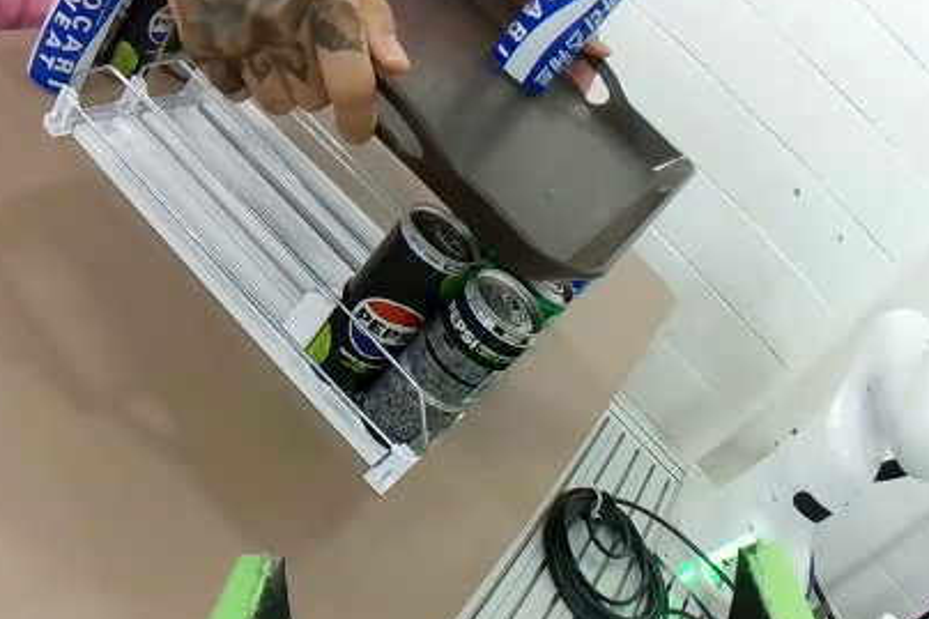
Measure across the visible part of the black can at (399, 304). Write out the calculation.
Physical size ≈ 5.2 cm
Edges: (360, 269), (421, 324)
Apparent size = √((421 - 360)² + (324 - 269)²) = 82 px
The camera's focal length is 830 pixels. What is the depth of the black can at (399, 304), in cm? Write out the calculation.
Distance from the camera = focal length × physical size / apparent size = 830 × 5.2 / 82 = 52.6 cm
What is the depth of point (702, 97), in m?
1.80
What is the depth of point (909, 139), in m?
1.56
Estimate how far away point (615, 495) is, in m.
0.96
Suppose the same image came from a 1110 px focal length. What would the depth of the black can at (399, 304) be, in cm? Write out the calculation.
Distance from the camera = focal length × physical size / apparent size = 1110 × 5.2 / 82 = 70.4 cm
